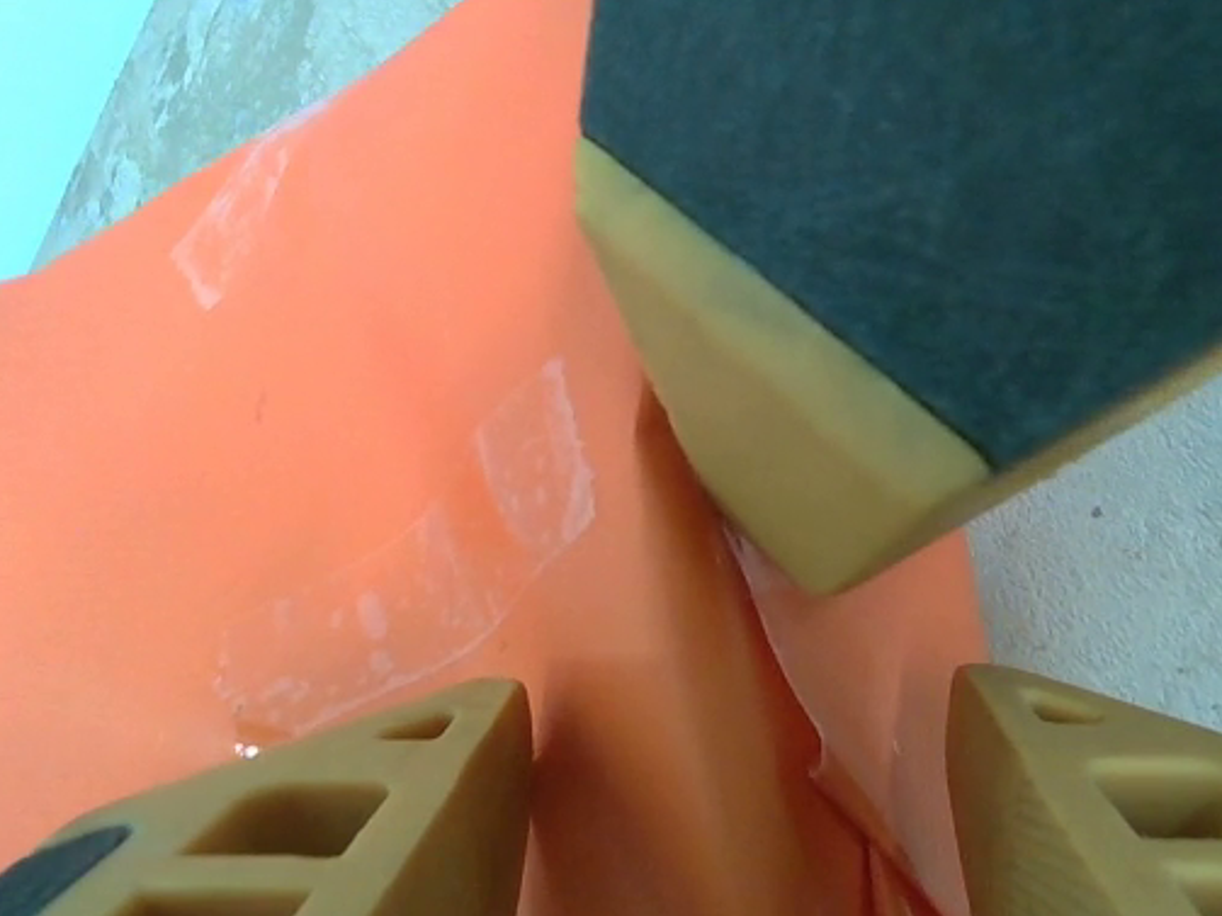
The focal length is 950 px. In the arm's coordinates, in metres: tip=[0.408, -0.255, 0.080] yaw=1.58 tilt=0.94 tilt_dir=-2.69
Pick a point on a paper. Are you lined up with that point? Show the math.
Paper: at (326, 348)
Going straight down, the gripper lands at: (734, 711)
Gap right in the picture ≈ -0.056 m
Gap up in the picture ≈ 0.046 m
Picture right, in the arm's axes = (cos(yaw), sin(yaw)) = (cos(1.58), sin(1.58)) = (-0.009, 1.000)
Picture up, in the arm's axes = (-sin(yaw), cos(yaw)) = (-1.000, -0.009)
Move = gap right × picture right + gap up × picture up = -0.056 × (-0.009, 1.000) + 0.046 × (-1.000, -0.009) = (-0.045, -0.056) m
Target = tip + move = (0.408, -0.255) + (-0.045, -0.056) = (0.363, -0.311) m
Length of the move = √((-0.045)² + (-0.056)²) = 0.072 m
Lined up (within 0.02 m)? 0.072 ≥ 0.02, so no
